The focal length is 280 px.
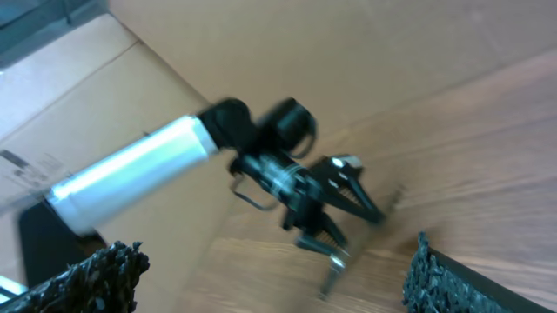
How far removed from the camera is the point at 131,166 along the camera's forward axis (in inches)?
12.73

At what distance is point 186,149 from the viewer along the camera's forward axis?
1.123 feet

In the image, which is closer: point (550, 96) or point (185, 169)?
point (185, 169)

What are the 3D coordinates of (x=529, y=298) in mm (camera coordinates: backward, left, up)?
(-289, -262, -148)

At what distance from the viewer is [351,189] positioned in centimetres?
33.7

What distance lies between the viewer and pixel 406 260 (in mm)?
418

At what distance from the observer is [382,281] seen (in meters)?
0.423

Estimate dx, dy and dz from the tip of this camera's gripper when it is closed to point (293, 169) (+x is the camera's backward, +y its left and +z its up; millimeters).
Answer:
(-276, -23, 17)

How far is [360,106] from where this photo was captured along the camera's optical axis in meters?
0.745

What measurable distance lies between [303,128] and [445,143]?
28.8 cm

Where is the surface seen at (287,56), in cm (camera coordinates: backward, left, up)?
(-73.5, -3.0, 25.6)

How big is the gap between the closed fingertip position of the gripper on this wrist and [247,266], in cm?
69.5

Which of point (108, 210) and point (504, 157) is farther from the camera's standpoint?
point (504, 157)

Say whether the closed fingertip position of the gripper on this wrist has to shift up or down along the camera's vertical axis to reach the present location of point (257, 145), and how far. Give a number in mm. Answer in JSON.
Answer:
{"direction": "up", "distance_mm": 48}

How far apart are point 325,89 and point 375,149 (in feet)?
0.716

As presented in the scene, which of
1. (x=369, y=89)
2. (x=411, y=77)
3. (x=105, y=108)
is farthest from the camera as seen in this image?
(x=105, y=108)

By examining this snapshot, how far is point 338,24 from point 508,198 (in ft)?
1.466

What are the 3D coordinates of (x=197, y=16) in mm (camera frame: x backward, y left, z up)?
(-779, 216, 384)

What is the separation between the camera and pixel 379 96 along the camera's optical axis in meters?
0.694

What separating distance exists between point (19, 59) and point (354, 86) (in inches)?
38.55

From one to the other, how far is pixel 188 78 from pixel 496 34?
35.15 inches

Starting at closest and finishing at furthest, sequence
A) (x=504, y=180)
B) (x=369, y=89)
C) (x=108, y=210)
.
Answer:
(x=108, y=210), (x=504, y=180), (x=369, y=89)

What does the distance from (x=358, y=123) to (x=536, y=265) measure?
0.536 metres

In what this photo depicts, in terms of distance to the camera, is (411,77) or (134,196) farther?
(411,77)

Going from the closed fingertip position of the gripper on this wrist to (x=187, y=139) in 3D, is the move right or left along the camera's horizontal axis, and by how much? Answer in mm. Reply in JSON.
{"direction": "left", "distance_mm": 107}

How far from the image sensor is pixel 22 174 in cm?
78.3

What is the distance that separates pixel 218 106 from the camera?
35.6cm
